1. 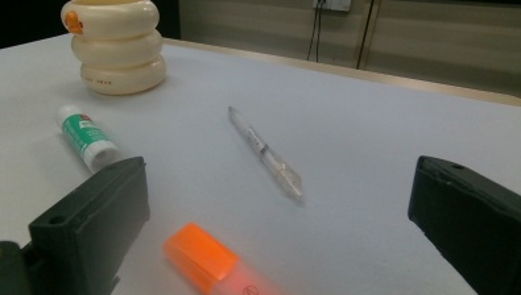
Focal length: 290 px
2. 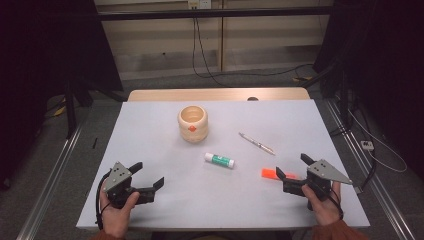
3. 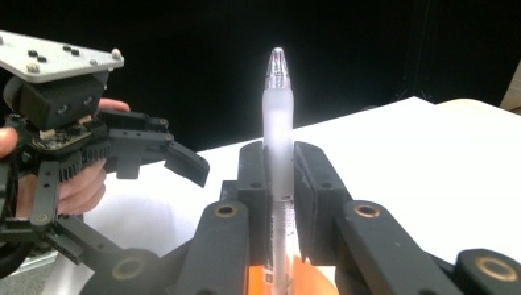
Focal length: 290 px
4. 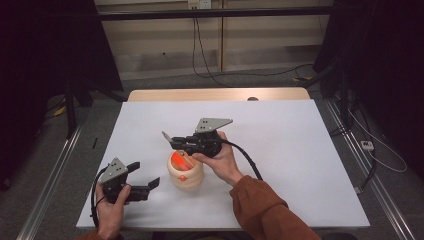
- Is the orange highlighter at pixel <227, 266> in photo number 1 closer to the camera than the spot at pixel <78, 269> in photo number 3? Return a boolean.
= true
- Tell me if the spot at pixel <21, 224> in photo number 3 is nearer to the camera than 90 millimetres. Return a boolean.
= false
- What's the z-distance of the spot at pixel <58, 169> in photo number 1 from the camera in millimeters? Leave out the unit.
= 225
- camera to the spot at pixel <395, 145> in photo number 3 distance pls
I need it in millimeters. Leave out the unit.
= 351
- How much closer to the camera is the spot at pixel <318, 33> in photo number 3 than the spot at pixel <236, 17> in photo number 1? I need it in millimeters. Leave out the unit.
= 760
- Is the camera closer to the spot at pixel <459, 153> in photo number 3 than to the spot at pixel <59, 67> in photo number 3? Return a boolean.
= false
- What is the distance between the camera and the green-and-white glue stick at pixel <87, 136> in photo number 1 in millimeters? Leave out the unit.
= 221
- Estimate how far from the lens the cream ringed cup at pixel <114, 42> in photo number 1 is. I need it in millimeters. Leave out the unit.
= 302
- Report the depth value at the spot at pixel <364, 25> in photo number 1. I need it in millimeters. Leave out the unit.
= 1363
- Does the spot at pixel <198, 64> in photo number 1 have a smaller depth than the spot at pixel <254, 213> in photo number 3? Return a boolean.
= false
